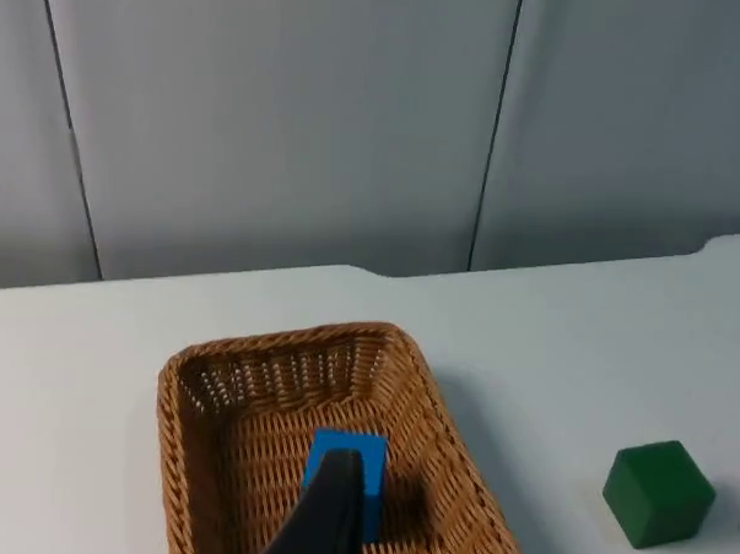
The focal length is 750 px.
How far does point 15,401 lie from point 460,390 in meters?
0.366

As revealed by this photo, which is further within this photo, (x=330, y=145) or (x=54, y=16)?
(x=330, y=145)

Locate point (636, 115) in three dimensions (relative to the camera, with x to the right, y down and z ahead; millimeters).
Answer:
(277, -168, 789)

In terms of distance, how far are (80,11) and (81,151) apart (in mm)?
131

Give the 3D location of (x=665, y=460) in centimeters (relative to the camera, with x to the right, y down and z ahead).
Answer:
(20.8, 12.9, 53.1)

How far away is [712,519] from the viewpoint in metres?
0.557

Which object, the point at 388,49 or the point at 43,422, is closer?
the point at 43,422

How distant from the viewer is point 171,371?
0.555m

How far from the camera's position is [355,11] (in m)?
0.675

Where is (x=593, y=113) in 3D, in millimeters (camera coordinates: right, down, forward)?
(229, -168, 778)

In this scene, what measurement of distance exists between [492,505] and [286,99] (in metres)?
0.425

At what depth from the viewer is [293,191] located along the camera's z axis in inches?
30.57

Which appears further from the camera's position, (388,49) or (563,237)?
(563,237)

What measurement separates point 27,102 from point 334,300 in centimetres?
32.7

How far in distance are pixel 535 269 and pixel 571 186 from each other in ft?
0.348

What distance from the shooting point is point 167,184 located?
2.453 ft

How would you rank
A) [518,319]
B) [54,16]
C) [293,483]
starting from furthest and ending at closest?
[518,319] → [54,16] → [293,483]

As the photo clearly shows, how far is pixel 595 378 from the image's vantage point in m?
0.670

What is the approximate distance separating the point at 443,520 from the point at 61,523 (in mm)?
263

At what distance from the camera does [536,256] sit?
2.896 feet

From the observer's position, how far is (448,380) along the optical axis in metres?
0.657

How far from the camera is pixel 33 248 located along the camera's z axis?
30.14 inches

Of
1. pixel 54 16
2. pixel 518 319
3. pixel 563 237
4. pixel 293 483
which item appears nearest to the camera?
pixel 293 483
